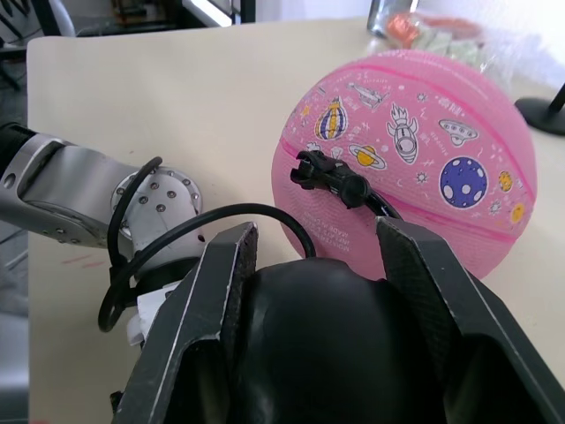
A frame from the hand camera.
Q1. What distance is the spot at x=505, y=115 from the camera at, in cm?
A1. 18.7 centimeters from the camera.

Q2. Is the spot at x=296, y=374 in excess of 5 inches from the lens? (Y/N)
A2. N

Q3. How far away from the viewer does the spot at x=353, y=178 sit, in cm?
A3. 15.9 centimeters, roughly.

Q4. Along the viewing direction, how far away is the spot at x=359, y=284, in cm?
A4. 7.9 centimeters from the camera.

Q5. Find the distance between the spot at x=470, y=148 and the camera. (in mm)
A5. 178 millimeters or so.

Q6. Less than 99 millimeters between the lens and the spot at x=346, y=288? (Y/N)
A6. Y

